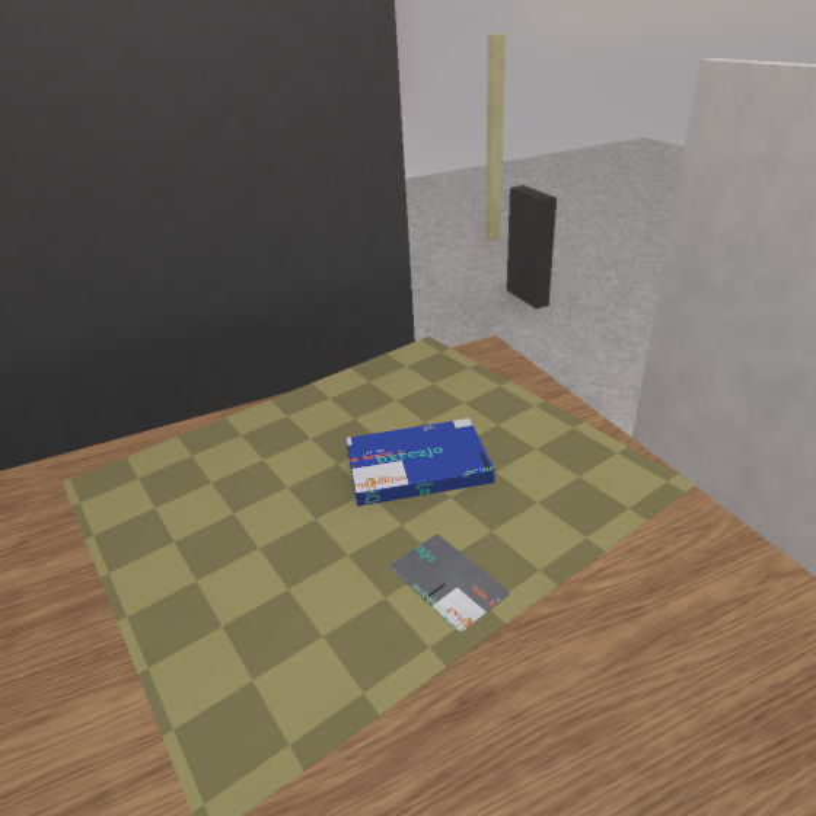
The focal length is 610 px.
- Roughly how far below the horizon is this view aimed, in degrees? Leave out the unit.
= 34
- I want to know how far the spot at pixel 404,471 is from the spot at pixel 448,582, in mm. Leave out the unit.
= 126
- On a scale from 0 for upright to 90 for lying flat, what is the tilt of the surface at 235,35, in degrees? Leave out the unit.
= 0
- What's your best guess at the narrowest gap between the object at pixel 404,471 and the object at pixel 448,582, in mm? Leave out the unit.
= 52
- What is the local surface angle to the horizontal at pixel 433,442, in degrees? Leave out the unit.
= 0
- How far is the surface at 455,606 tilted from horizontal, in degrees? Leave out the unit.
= 0
